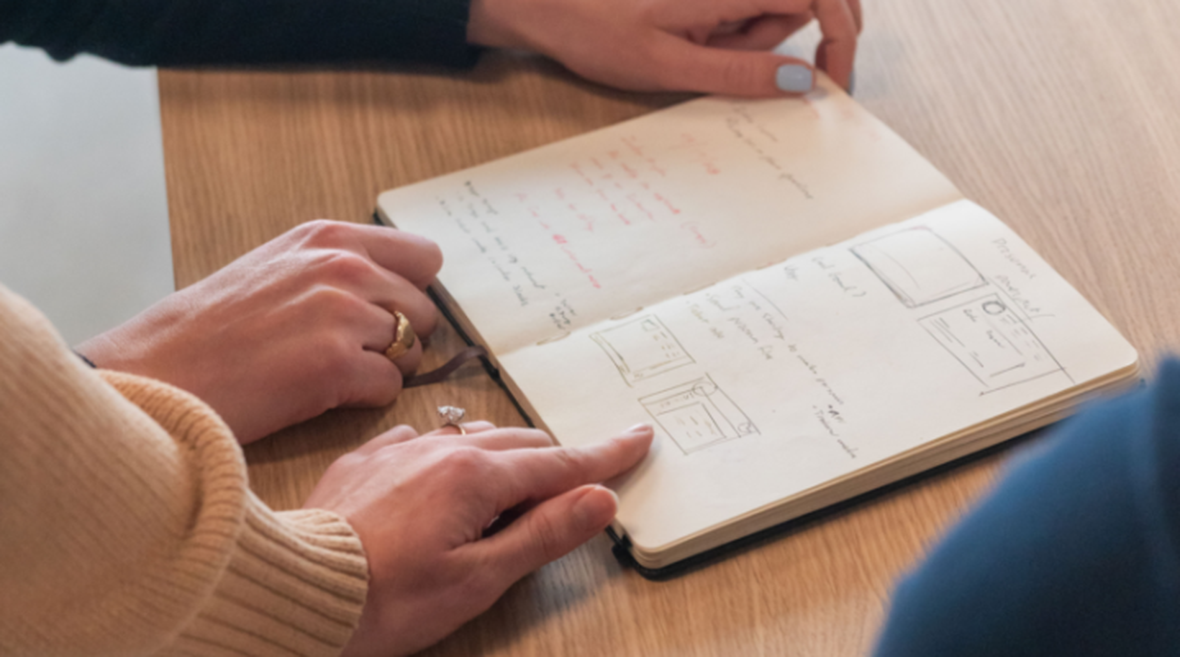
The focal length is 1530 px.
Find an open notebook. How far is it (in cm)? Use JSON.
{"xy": [759, 310], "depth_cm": 57.5}
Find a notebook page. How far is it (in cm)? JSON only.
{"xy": [820, 364], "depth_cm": 55.1}
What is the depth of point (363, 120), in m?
0.70
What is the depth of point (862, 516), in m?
0.52
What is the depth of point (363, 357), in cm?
55.5
